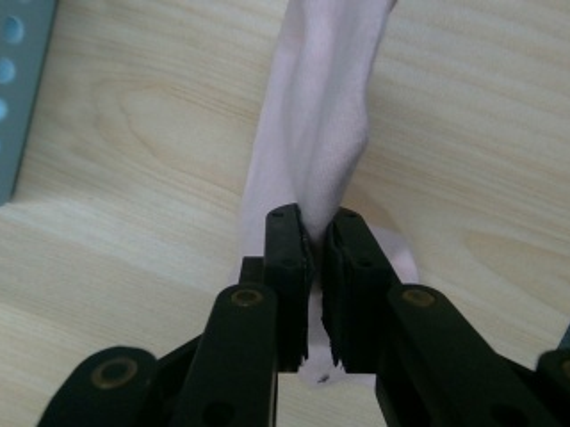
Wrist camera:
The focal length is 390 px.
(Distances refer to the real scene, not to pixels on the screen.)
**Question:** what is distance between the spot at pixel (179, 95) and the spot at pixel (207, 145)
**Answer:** 2.4cm

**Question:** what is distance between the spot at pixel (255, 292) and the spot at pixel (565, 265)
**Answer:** 15.1cm

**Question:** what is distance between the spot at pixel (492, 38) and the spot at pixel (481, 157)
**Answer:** 4.6cm

